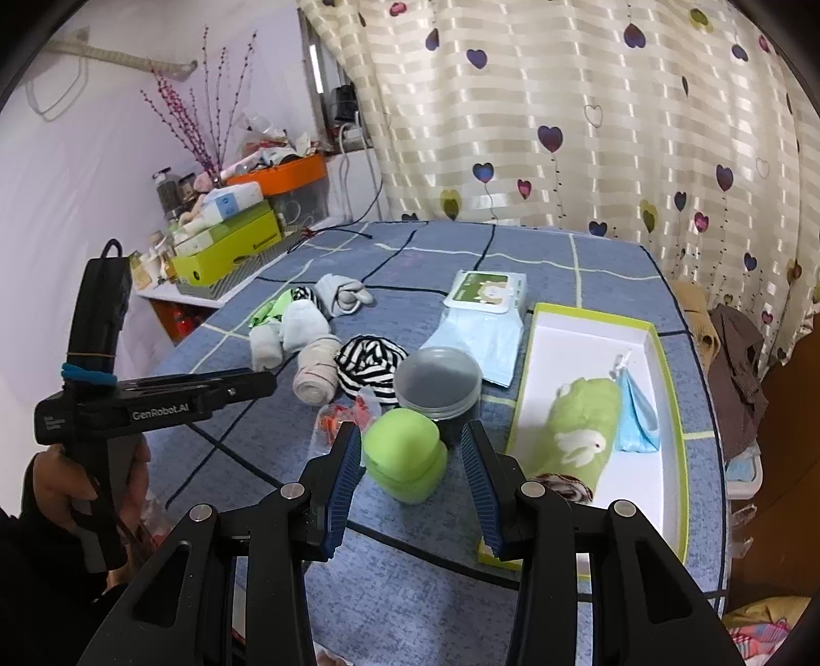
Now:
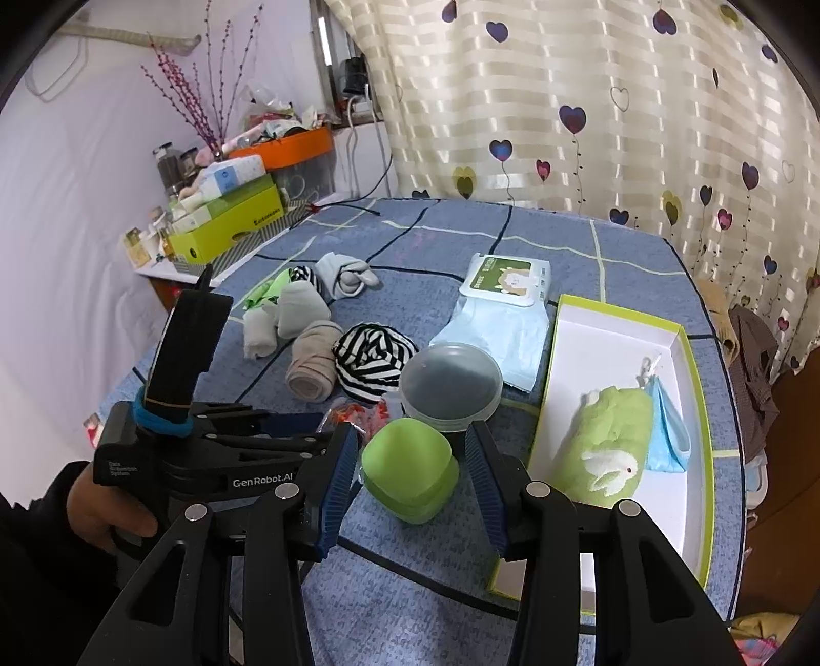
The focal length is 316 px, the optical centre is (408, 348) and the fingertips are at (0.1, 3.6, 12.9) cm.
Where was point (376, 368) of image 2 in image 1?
[374, 373]
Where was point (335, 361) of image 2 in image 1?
[337, 368]
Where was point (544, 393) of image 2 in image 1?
[520, 388]
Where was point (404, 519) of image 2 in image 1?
[401, 500]
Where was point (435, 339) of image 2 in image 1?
[424, 345]
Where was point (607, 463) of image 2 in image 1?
[577, 440]
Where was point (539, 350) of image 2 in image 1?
[515, 350]
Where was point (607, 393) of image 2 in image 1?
[577, 383]
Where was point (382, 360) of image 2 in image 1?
[378, 366]
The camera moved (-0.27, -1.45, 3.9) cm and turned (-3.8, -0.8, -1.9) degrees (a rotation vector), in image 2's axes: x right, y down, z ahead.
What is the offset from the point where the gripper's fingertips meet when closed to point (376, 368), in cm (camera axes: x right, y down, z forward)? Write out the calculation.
In image 1: (374, 373)
Lens distortion: small
With the camera's turn undone = (374, 373) rotated by (3.8, 0.8, 1.9) degrees = (378, 351)
Parallax in y = 351 - 368 = -17 px
Pixels from centre = 351 - 348 = 3 px
Depth = (focal length * move down - pixels from centre * move ahead) / parallax = (316 * (-1.45) - 3 * 3.9) / (-17) = (-458.2 - 11.7) / (-17) = -469.9 / (-17) = 27.6 cm
Right of the camera = (x - centre x) * depth / focal length = (376 - 408) * 27.6 / 316 = -2.8 cm
Down from the camera = (y - centre y) * depth / focal length = (368 - 348) * 27.6 / 316 = 1.7 cm
Offset = (right, down, depth) - fingertips = (-2.8, 1.7, 27.6) - (0.1, 3.6, 12.9) = (-2.9, -1.9, 14.7) cm
Between the fingers? no
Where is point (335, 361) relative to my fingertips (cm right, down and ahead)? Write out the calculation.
In image 1: (337, 368)
Lens distortion: small
With the camera's turn undone = (337, 368) rotated by (3.8, 0.8, 1.9) degrees = (341, 345)
Parallax in y = 345 - 361 = -16 px
Pixels from centre = 345 - 348 = -3 px
Depth = (focal length * move down - pixels from centre * move ahead) / parallax = (316 * (-1.45) - (-3) * 3.9) / (-16) = (-458.2 - (-11.7)) / (-16) = -446.5 / (-16) = 27.9 cm
Right of the camera ~ -6.6 cm
Down from the camera ~ 1.2 cm
Offset = (right, down, depth) - fingertips = (-6.6, 1.2, 27.9) - (0.1, 3.6, 12.9) = (-6.7, -2.4, 15.0) cm
Between the fingers? no
